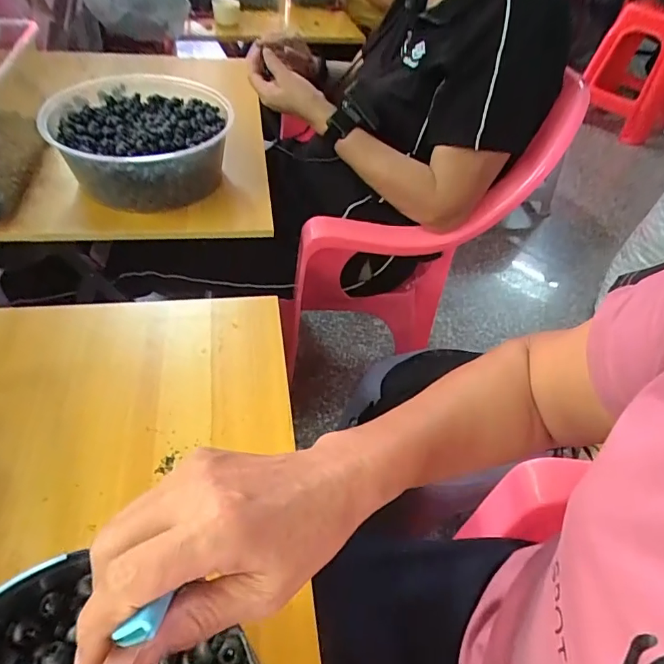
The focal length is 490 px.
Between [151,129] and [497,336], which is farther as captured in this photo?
[497,336]

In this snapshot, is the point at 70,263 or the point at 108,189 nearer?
the point at 108,189

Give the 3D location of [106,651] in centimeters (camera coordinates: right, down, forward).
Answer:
(-9.0, 12.8, 19.5)

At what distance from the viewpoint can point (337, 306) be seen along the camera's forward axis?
90.0cm

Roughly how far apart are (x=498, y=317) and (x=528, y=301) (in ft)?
0.38

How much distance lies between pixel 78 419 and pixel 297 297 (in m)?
0.47

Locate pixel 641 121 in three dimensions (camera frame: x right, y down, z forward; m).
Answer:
(1.120, -0.759, 1.755)

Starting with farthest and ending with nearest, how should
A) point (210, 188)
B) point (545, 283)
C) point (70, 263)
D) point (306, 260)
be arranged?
point (545, 283), point (70, 263), point (306, 260), point (210, 188)

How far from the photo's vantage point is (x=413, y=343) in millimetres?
1091

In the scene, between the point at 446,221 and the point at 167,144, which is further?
the point at 446,221

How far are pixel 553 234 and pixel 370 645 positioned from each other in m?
1.40

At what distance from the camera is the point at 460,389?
0.35 m

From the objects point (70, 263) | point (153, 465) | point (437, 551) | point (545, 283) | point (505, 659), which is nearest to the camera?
point (505, 659)

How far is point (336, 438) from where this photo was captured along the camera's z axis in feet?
0.94

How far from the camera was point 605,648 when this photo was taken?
19.5 centimetres

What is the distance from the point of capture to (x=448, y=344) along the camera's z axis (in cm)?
125.9

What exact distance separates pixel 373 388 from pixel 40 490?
0.51 metres

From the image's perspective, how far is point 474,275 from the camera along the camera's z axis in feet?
4.59

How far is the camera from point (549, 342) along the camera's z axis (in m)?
0.36

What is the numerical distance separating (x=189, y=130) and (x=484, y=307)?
3.042 feet

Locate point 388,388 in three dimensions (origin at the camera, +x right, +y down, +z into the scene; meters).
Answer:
(0.088, 0.087, 0.751)

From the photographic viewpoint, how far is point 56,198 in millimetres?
649

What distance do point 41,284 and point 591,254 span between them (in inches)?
59.23
